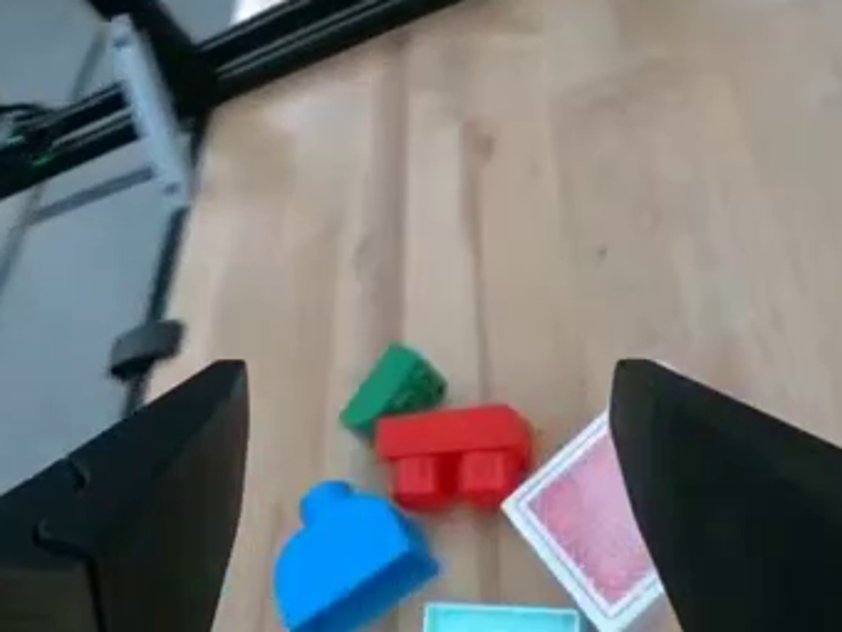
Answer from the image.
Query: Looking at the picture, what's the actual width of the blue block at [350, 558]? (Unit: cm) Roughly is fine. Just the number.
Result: 7
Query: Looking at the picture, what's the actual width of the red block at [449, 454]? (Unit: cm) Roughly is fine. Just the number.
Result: 4
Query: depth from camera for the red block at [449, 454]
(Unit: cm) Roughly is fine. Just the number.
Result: 34
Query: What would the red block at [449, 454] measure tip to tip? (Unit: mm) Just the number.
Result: 66
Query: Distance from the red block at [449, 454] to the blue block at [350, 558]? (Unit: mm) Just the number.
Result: 60
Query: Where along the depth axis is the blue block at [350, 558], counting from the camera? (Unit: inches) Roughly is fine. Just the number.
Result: 13
